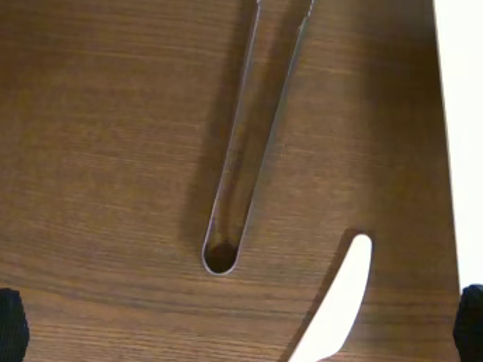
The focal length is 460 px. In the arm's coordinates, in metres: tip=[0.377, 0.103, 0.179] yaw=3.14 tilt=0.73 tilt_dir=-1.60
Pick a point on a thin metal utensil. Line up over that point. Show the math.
Thin metal utensil: at (222, 253)
Where the gripper would land: (234, 290)
Error right in the picture ≈ -0.008 m
Error up in the picture ≈ 0.022 m
Picture right, in the arm's axes = (cos(yaw), sin(yaw)) = (cos(3.14), sin(3.14)) = (-1.000, 0.002)
Picture up, in the arm's axes = (-sin(yaw), cos(yaw)) = (-0.002, -1.000)
Move = error right · picture right + error up · picture up = -0.008 · (-1.000, 0.002) + 0.022 · (-0.002, -1.000) = (0.008, -0.022) m
New position = tip + move = (0.377, 0.103) + (0.008, -0.022) = (0.385, 0.081) m
Length of the move = √(0.008² + (-0.022)²) = 0.023 m
Lined up before moving (within 0.02 m)? 0.023 ≥ 0.02, so no
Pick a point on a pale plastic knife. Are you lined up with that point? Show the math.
Pale plastic knife: at (329, 330)
Where the gripper would land: (234, 290)
Error right in the picture ≈ 0.056 m
Error up in the picture ≈ -0.023 m
Picture right, in the arm's axes = (cos(yaw), sin(yaw)) = (cos(3.14), sin(3.14)) = (-1.000, 0.002)
Picture up, in the arm's axes = (-sin(yaw), cos(yaw)) = (-0.002, -1.000)
Move = error right · picture right + error up · picture up = 0.056 · (-1.000, 0.002) + (-0.023) · (-0.002, -1.000) = (-0.056, 0.023) m
New position = tip + move = (0.377, 0.103) + (-0.056, 0.023) = (0.321, 0.126) m
Length of the move = √((-0.056)² + 0.023²) = 0.061 m
Lined up (within 0.02 m)? 0.061 ≥ 0.02, so no
